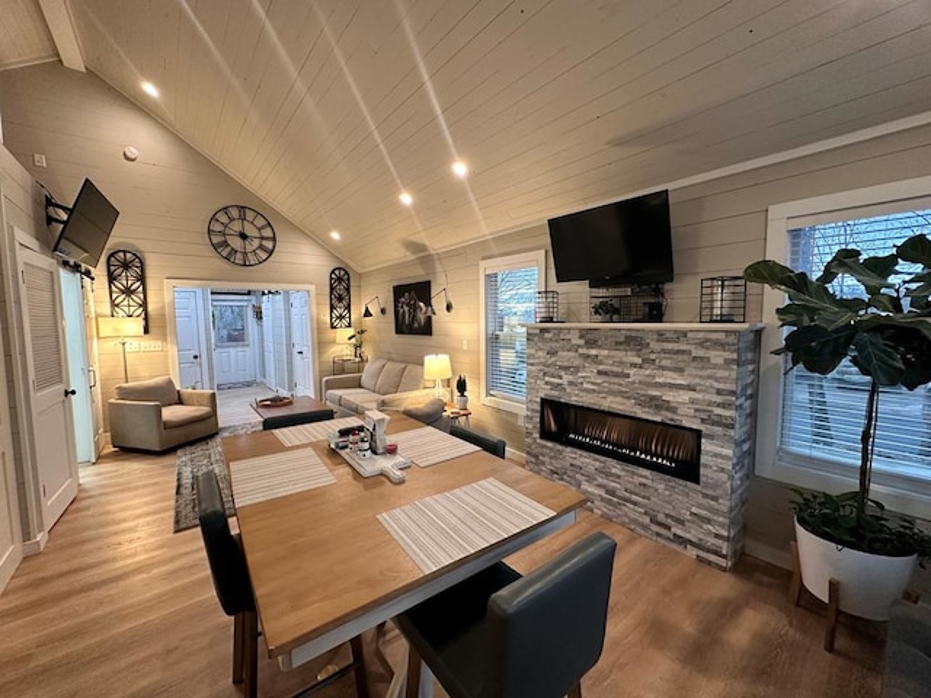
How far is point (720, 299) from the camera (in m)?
2.42
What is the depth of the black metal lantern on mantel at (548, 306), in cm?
351.0
